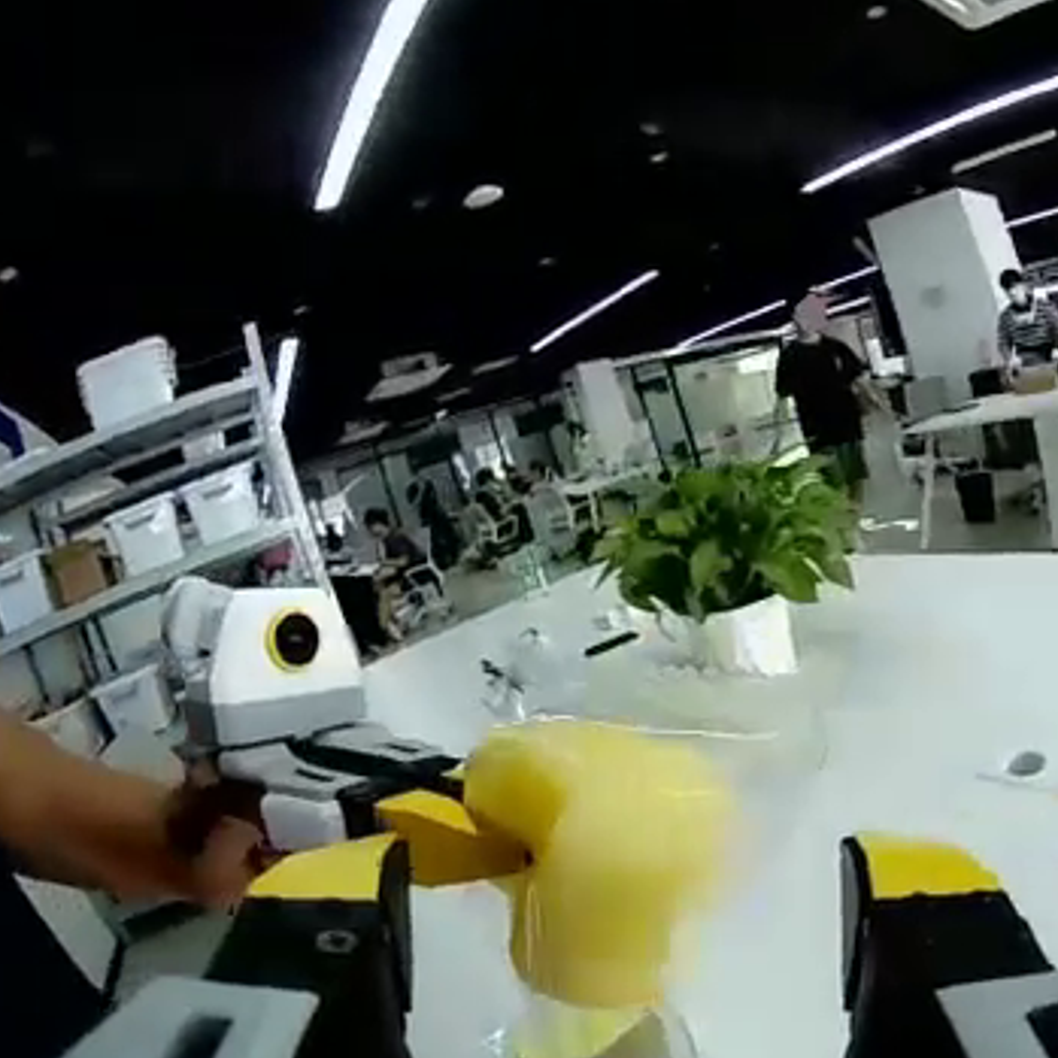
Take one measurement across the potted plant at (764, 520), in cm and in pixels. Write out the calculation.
Real size ≈ 28.3 cm
Opposite edges: (686, 620), (812, 461)
Size in pixels = √((812 − 686)² + (620 − 461)²) = 203 px
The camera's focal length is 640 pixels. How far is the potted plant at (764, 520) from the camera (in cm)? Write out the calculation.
Depth = focal length × real size / size in pixels = 640 × 28.3 / 203 = 89.2 cm
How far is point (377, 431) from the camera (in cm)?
573.1
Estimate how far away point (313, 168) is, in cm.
230.7
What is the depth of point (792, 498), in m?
0.828
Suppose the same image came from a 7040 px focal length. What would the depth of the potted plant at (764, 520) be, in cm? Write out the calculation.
Depth = focal length × real size / size in pixels = 7040 × 28.3 / 203 = 981.4 cm
